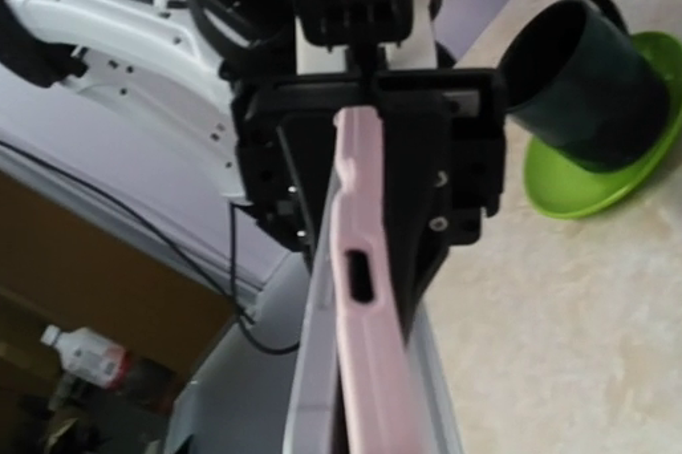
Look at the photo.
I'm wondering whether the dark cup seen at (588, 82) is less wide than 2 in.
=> No.
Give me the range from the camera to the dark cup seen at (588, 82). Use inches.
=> Around 15 in.
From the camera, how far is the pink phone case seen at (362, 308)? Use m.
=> Around 0.13 m.
